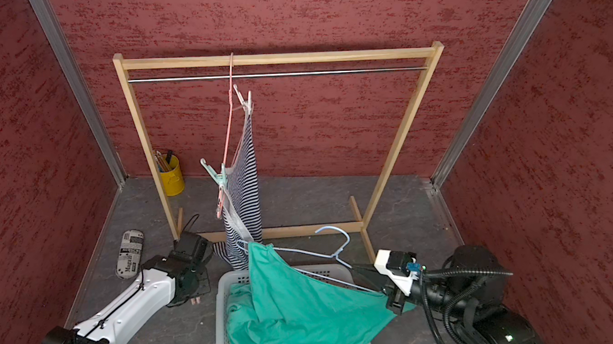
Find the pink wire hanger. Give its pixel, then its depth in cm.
(219, 205), 59.2 cm
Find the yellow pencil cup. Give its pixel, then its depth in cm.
(173, 185), 113.3 cm
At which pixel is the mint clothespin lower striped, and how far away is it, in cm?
(221, 179), 60.7 cm
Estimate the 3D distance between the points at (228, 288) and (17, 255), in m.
0.49
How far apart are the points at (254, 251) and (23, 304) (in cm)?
56.0
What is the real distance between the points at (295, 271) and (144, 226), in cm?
61.3
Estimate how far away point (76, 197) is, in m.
0.98
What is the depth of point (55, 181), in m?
0.87
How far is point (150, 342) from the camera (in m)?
0.86
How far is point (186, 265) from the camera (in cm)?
63.4
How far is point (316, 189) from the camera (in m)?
1.21
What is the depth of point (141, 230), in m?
1.07
